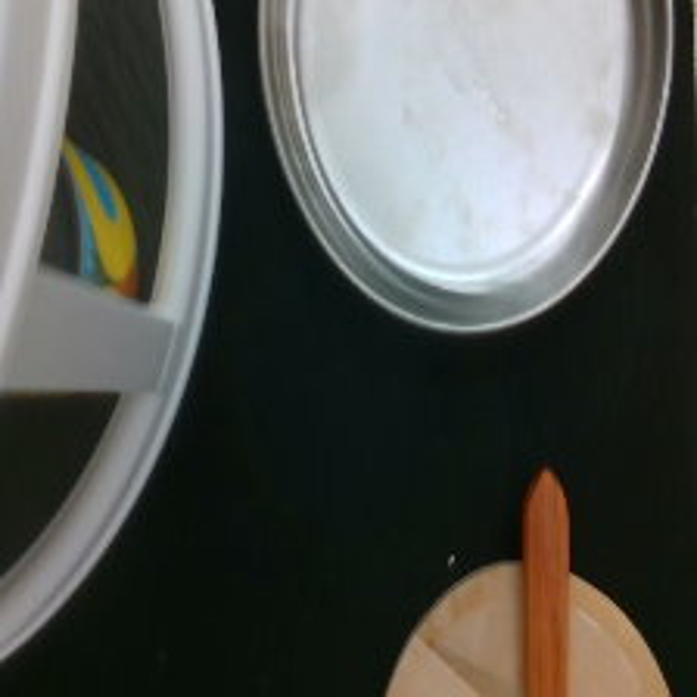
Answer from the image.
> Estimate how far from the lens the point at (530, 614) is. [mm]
309 mm
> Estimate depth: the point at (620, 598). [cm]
31.7 cm
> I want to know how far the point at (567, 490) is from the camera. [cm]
31.8 cm
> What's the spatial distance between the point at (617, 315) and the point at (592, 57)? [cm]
7.3 cm
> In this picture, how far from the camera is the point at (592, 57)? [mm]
323 mm
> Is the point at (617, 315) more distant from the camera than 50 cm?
no
